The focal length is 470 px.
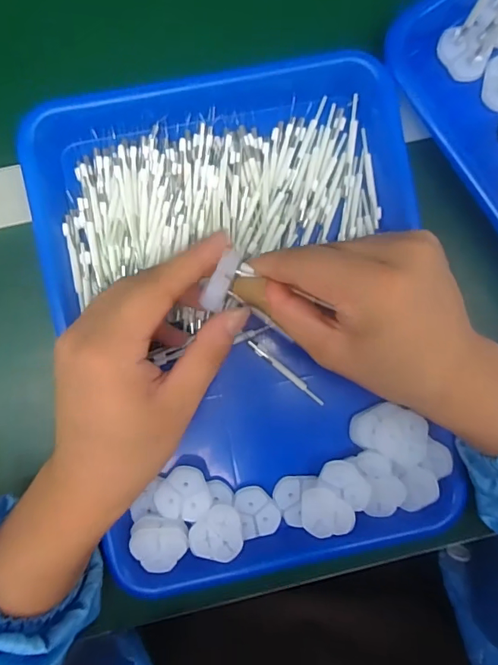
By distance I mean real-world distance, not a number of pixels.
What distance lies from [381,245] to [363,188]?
12.2 centimetres

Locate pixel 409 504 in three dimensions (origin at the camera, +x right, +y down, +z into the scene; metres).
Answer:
(0.112, 0.121, 0.332)

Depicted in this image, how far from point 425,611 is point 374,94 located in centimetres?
37.2

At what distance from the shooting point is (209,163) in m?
0.323

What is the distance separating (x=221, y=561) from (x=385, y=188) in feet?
0.918

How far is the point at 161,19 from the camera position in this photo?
0.985 metres

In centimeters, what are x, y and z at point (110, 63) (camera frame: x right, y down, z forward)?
(-30.9, -59.9, 105.5)

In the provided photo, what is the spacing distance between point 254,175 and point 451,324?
0.550ft

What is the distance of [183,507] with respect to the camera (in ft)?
1.052

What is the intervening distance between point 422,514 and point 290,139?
0.914ft

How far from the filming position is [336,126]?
1.096 feet

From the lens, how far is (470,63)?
12.99 inches

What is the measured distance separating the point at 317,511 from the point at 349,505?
0.88 inches

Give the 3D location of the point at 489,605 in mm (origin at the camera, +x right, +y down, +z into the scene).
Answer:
(163, 185, 320)

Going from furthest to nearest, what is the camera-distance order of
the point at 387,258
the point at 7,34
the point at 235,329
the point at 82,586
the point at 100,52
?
the point at 100,52, the point at 7,34, the point at 82,586, the point at 235,329, the point at 387,258

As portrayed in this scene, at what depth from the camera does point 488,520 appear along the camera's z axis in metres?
0.316

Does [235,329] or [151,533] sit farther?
[151,533]

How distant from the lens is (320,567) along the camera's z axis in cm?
38.1

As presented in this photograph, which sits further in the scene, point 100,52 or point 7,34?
point 100,52

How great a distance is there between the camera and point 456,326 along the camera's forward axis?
9.55 inches

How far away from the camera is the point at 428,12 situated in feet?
1.049

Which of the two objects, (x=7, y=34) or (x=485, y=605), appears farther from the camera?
(x=7, y=34)

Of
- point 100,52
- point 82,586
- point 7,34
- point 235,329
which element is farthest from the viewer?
point 100,52
